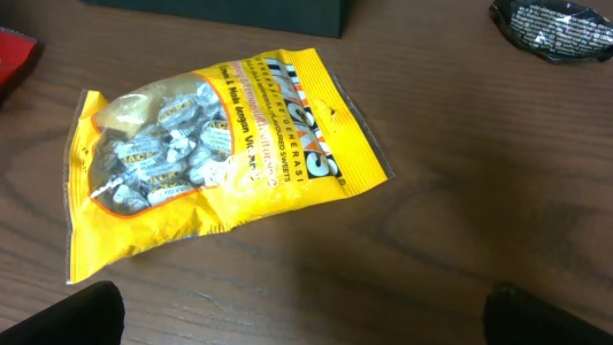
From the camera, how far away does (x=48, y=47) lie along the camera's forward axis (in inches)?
10.46

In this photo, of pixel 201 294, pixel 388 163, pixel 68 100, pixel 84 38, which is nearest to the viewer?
pixel 201 294

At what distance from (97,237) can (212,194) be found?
0.186ft

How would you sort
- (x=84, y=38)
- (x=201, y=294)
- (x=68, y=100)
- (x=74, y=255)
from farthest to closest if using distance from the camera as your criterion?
(x=84, y=38), (x=68, y=100), (x=201, y=294), (x=74, y=255)

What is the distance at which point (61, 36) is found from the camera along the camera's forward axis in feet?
0.88

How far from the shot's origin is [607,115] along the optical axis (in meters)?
0.23

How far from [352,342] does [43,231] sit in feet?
0.61

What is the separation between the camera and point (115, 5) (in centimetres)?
27.0

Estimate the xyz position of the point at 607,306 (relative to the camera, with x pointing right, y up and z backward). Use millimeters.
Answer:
(150, -67, -185)

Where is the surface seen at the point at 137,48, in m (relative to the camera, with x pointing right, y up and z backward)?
(-0.120, 0.087, -0.261)

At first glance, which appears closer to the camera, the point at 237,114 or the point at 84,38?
the point at 237,114

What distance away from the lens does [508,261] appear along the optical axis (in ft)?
0.64

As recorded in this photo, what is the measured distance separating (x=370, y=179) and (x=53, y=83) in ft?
0.74

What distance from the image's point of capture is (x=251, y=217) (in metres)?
0.20

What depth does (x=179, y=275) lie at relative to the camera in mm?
200

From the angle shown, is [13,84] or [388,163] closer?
[388,163]

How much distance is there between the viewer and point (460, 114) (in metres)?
0.23

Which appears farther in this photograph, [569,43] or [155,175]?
[569,43]

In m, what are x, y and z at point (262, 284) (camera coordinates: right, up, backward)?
(-0.023, -0.059, -0.197)

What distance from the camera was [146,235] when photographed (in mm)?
178

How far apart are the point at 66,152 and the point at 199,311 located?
134 mm

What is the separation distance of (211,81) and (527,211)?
7.37 inches

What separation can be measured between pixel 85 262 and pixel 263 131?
104 millimetres
